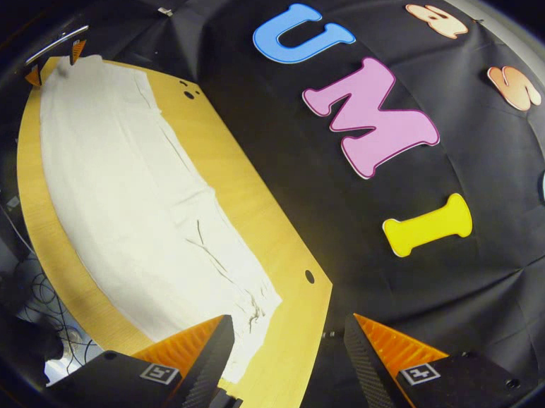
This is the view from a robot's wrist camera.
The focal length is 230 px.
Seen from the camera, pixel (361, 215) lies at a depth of seventy-two centimetres.
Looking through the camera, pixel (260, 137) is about eighty-two centimetres away.
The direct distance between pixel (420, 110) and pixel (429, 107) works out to four centimetres.
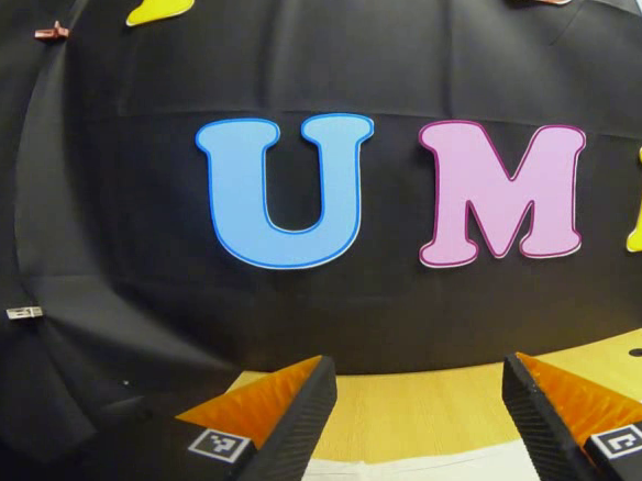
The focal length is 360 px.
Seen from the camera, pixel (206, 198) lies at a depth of sixty-four centimetres.
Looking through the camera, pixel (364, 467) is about forty-six centimetres away.
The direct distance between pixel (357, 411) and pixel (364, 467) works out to eighteen centimetres.
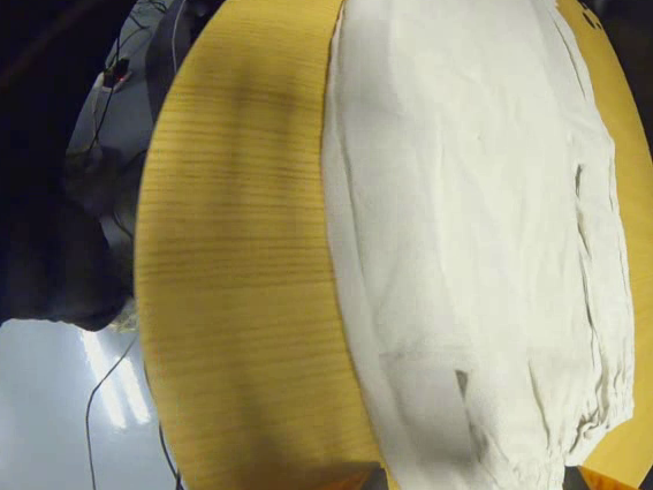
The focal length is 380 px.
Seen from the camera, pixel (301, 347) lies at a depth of thirteen centimetres.
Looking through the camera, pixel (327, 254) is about fourteen centimetres away.
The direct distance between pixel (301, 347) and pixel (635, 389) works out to forty-three centimetres.
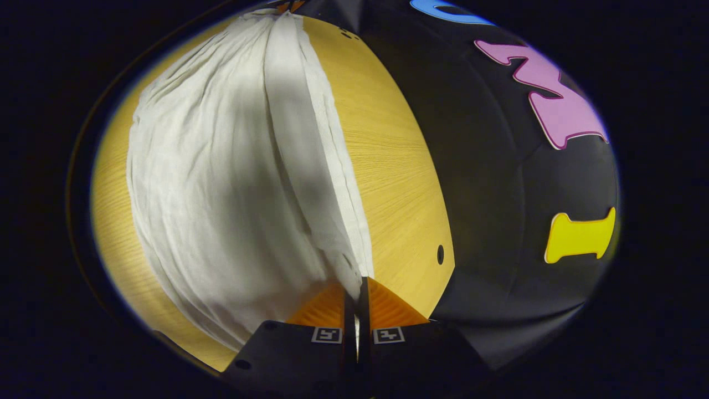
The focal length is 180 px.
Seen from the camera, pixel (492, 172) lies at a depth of thirty-three centimetres.
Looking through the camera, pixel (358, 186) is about twenty-two centimetres away.
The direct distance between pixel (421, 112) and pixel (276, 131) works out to forty-five centimetres.
